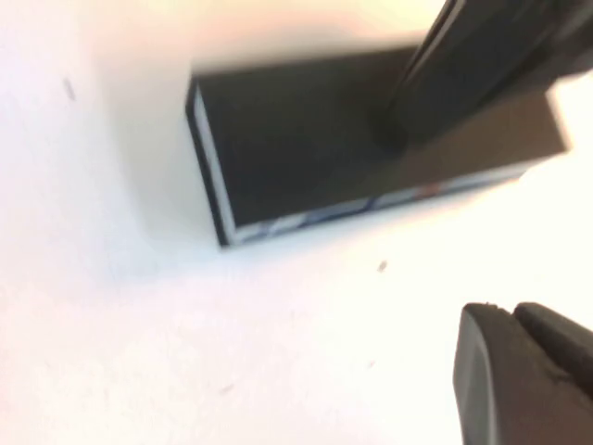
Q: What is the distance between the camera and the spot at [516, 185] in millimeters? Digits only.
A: 324
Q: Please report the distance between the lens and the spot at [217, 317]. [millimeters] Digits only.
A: 267
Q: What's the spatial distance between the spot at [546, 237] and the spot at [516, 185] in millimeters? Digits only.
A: 34
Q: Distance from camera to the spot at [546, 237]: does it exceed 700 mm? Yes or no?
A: No
